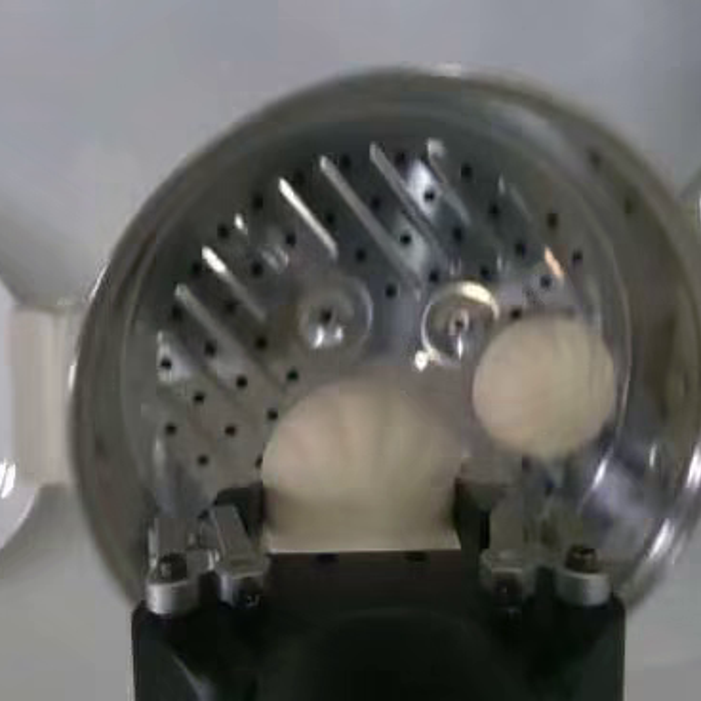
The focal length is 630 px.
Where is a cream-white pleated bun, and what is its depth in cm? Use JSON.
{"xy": [543, 374], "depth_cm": 32.2}
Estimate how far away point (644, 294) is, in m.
0.34
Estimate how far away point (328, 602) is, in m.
0.15
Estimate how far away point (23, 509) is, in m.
0.47
